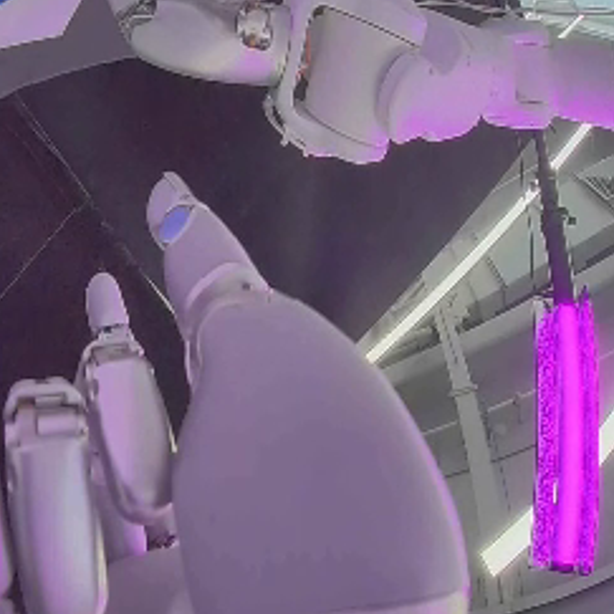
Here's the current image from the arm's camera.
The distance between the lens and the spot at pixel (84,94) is 721 millimetres.
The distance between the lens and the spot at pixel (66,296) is 731 millimetres.
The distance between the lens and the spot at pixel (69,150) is 779 millimetres.
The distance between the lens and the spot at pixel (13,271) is 596 millimetres.
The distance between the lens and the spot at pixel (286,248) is 1199 millimetres.
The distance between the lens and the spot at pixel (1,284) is 562 millimetres.
